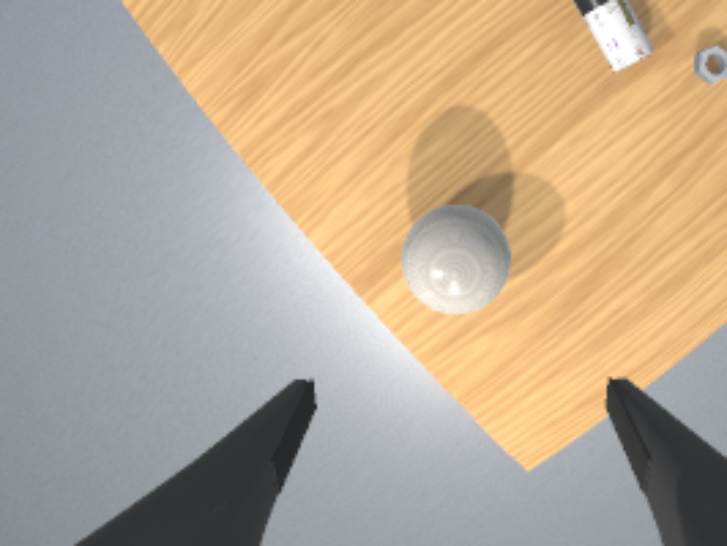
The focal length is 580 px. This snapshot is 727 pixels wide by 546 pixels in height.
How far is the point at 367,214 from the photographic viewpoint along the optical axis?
33.6 centimetres

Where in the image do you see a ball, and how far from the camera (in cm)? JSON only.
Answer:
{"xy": [455, 260], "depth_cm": 27.5}

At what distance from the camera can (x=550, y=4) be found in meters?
0.284

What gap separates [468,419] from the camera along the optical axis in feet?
4.070

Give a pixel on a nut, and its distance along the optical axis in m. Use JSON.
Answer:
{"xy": [720, 58], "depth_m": 0.267}

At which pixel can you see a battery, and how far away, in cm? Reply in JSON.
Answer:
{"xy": [610, 20], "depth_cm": 25.8}

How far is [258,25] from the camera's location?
1.043 feet

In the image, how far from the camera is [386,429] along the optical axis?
1283 mm

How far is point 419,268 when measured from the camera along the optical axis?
0.935 feet

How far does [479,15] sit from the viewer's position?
293 mm
